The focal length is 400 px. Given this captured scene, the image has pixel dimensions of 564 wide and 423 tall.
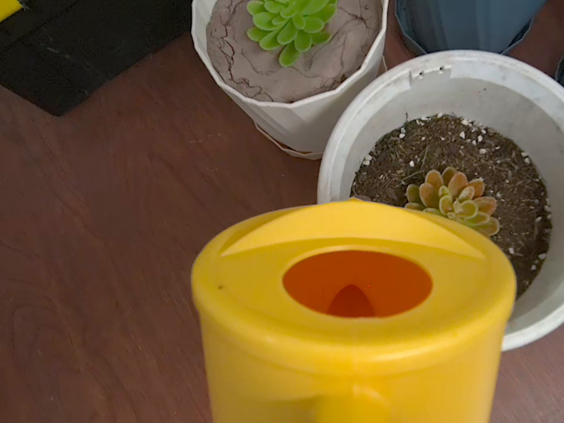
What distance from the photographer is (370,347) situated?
6.9cm

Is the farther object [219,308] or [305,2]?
[305,2]

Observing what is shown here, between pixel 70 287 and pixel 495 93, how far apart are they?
1.340 ft

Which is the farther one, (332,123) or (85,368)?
(85,368)

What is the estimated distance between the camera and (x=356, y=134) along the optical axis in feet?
0.822

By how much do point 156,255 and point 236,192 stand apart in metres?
0.095

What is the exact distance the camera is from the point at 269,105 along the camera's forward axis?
285 millimetres

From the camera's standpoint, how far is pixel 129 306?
1.342 ft

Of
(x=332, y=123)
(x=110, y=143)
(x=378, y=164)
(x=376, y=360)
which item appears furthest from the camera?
(x=110, y=143)

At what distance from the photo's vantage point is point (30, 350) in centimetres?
42.5

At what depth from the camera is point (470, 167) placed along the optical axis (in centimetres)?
26.4

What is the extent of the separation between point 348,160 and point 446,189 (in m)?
0.065

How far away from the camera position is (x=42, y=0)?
35.1 cm

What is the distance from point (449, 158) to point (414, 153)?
24mm

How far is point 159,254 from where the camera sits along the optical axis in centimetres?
41.5

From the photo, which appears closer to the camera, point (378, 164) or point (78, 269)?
point (378, 164)

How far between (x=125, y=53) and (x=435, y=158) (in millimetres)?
331

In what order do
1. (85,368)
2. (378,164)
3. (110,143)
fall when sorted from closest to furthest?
(378,164) < (85,368) < (110,143)

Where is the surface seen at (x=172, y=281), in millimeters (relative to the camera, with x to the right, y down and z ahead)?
(-99, 63, 405)

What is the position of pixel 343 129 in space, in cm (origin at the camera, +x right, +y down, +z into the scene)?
(3.9, -4.6, 24.4)

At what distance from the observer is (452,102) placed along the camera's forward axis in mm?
267

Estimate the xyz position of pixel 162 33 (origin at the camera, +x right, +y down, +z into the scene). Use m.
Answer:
(-0.115, -0.166, 0.447)

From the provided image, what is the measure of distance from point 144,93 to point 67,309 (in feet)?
0.703
